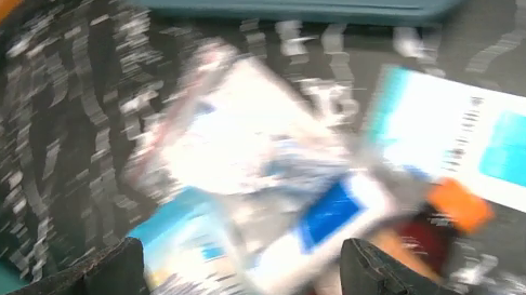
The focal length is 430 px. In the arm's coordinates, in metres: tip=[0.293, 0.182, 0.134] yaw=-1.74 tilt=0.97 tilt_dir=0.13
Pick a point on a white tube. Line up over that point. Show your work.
White tube: at (323, 218)
Where the gripper would land: (299, 235)
Offset right in the image ~ 0.013 m
Offset up in the image ~ 0.009 m
Image right, in the arm's axes = (cos(yaw), sin(yaw)) = (cos(-1.74), sin(-1.74)) = (-0.168, -0.986)
Image up, in the arm's axes = (-sin(yaw), cos(yaw)) = (0.986, -0.168)
Move = offset right * image right + offset up * image up = 0.013 * (-0.168, -0.986) + 0.009 * (0.986, -0.168) = (0.007, -0.014) m
Target = tip + move = (0.293, 0.182) + (0.007, -0.014) = (0.300, 0.168) m
Length of the move = sqrt(0.007**2 + (-0.014)**2) = 0.016 m
Lined up to begin with (within 0.02 m)? 0.016 < 0.02, so yes
